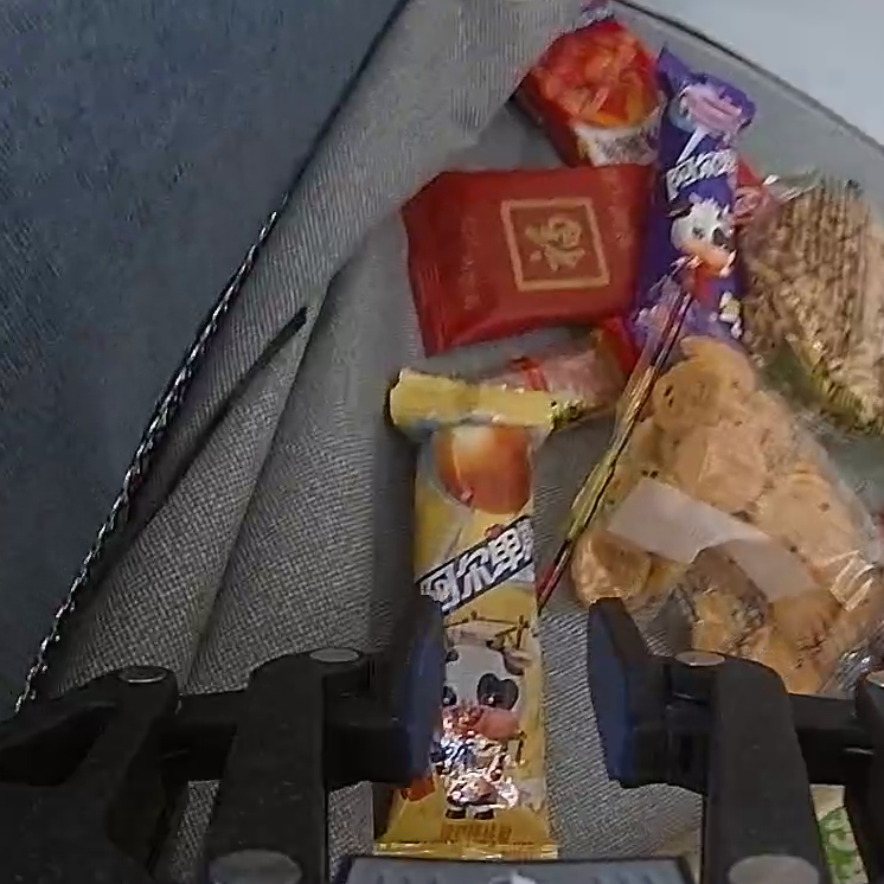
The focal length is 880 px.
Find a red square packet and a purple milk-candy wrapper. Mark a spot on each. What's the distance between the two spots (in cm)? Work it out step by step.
Red square packet: pixel (532, 255), depth ≈ 25.0 cm
Purple milk-candy wrapper: pixel (698, 207), depth ≈ 25.1 cm
Gap in the image plane ≈ 5.1 cm
Depth gap = 25.1 − 25.0 = 0.1 cm
Straight-line distance = √(gap in the image plane² + depth gap²) = √(5.1² + 0.1²) = 5.1 cm
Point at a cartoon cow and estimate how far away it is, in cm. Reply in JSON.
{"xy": [489, 692], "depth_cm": 18.1}
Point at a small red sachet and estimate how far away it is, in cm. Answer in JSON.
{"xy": [597, 89], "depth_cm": 29.7}
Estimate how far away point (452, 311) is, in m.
0.244
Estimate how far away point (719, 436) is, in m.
0.207
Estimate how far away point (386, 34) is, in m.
0.208
